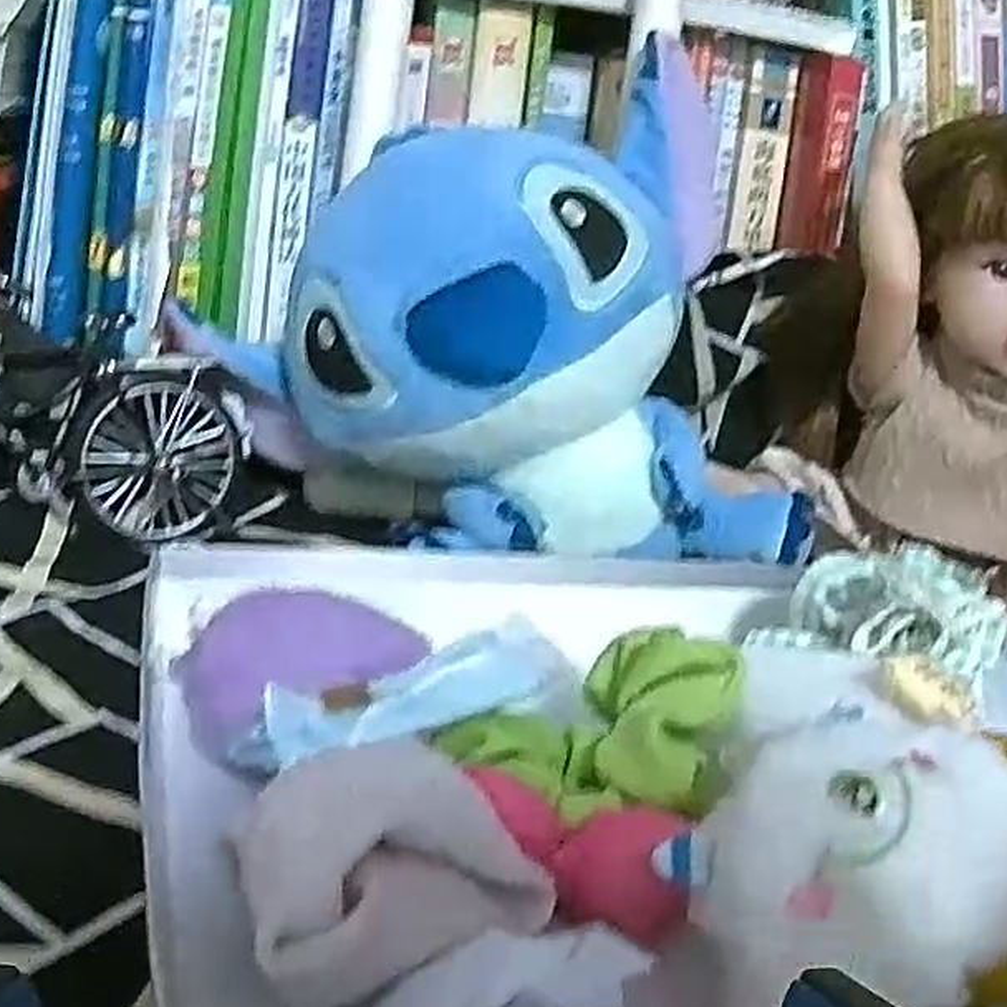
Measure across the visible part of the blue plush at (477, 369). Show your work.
Physical span ≈ 15.8 cm
Opposite edges: (418, 131), (522, 549)
Apparent span = √((522 - 418)² + (549 - 131)²) = 431 px
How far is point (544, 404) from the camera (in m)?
0.42
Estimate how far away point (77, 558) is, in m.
0.47
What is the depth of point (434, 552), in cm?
41.9
